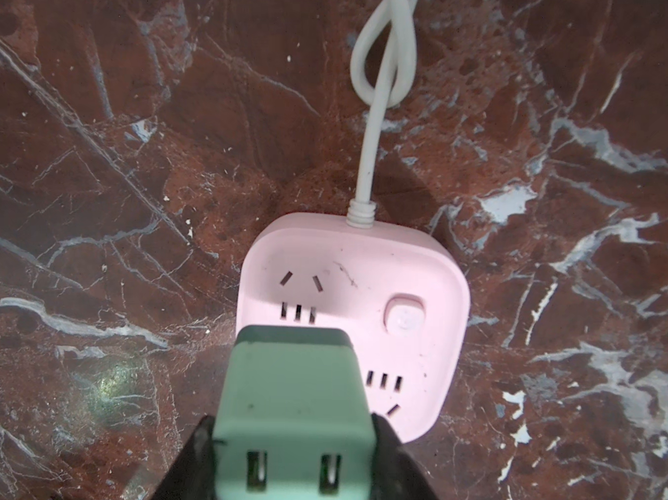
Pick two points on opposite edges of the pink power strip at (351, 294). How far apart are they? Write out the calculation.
True size: about 9.9 cm
Opposite edges: (260, 233), (455, 365)
Apparent size = sqrt((455 - 260)^2 + (365 - 233)^2) = 235 px
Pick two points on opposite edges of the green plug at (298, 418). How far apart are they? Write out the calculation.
True size: about 3.8 cm
Opposite edges: (217, 416), (372, 421)
Apparent size = sqrt((372 - 217)^2 + (421 - 416)^2) = 155 px
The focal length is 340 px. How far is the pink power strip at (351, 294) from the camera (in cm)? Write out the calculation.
Distance from the camera = focal length * true size / apparent size = 340 * 9.9 / 235 = 14.3 cm
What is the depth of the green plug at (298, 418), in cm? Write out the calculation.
Distance from the camera = focal length * true size / apparent size = 340 * 3.8 / 155 = 8.3 cm
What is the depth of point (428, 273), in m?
0.134
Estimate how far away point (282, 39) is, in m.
0.144
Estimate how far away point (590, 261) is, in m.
0.152
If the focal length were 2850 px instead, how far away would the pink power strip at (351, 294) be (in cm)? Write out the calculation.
Distance from the camera = focal length * true size / apparent size = 2850 * 9.9 / 235 = 120.1 cm
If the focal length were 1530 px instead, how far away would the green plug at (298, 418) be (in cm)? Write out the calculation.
Distance from the camera = focal length * true size / apparent size = 1530 * 3.8 / 155 = 37.5 cm
